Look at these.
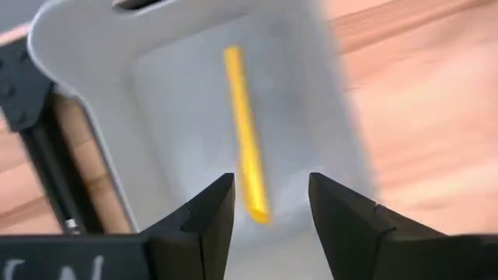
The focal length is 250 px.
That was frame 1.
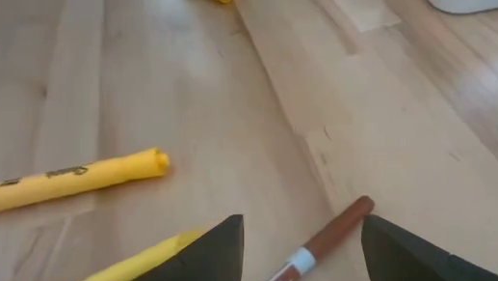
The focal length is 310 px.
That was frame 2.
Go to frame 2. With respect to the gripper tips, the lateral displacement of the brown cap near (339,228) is 2.4 centimeters to the right.
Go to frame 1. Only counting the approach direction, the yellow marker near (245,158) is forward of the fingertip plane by 8.3 centimeters.
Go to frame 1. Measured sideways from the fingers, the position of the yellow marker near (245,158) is 1.5 centimeters to the left.
